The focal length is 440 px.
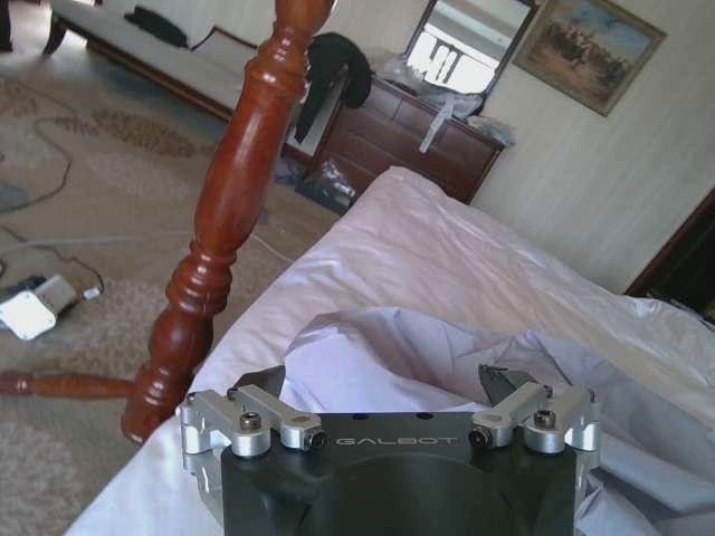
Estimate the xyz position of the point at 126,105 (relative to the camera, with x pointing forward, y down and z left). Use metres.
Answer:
(2.868, -1.106, 1.529)

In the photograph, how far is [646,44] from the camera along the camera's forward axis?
120.15 inches

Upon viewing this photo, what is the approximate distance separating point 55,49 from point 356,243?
3.465m

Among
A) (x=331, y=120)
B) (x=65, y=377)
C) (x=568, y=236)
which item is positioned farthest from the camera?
(x=568, y=236)

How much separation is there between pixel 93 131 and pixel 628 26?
3.480 m

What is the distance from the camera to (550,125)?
3341 millimetres

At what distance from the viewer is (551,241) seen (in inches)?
143.36

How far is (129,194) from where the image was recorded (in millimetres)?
1890

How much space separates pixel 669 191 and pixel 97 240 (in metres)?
3.808

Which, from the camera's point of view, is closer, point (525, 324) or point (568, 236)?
point (525, 324)

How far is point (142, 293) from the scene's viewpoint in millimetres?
1394

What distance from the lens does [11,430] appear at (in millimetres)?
860

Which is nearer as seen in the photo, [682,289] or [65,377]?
[65,377]

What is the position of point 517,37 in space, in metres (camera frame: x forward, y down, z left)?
(3.129, -1.694, -1.131)

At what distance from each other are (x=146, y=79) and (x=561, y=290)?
144.79 inches

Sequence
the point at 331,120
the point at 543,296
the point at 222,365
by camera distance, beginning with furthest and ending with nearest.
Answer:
the point at 331,120
the point at 543,296
the point at 222,365

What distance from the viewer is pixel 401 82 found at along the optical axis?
2996mm

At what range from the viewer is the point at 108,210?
1.712 m

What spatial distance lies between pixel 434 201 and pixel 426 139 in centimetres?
167.4

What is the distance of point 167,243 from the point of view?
67.24 inches

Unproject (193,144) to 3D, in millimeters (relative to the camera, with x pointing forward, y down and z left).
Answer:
(2833, -835, 1071)

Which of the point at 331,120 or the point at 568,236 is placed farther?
the point at 568,236

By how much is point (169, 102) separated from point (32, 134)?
1595 millimetres
